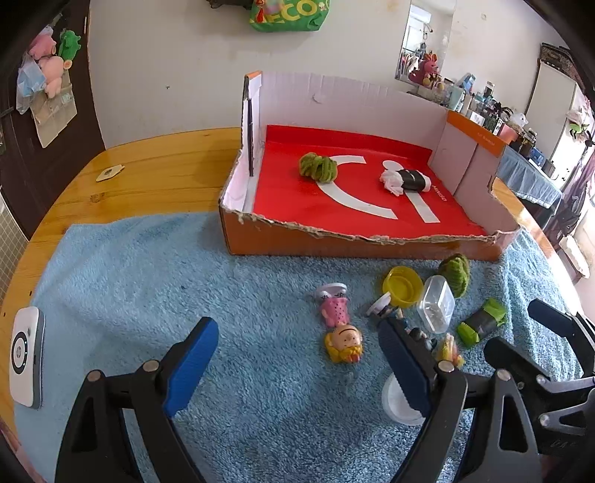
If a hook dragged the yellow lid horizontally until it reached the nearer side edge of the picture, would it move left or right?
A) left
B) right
B) right
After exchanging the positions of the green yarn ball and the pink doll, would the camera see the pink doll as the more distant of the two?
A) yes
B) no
A) yes
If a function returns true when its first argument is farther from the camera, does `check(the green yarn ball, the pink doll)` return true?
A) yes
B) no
A) yes
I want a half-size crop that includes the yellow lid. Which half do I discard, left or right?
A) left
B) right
A) left
